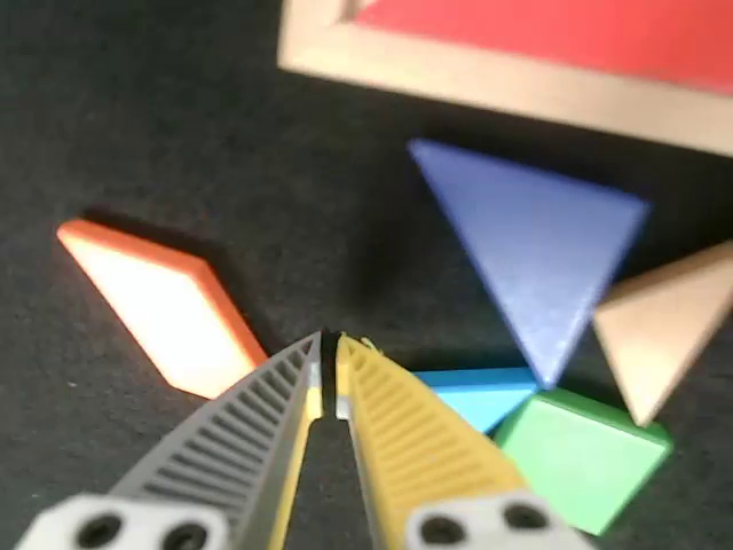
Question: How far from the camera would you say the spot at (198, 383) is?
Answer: It's 14.5 centimeters away.

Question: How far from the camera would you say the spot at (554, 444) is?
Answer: It's 13.5 centimeters away.

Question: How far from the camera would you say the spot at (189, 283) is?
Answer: It's 13.0 centimeters away.

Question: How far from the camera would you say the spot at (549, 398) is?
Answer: It's 13.1 centimeters away.

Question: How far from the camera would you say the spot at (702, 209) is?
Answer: It's 10.8 centimeters away.

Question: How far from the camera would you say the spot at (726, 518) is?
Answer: It's 14.5 centimeters away.

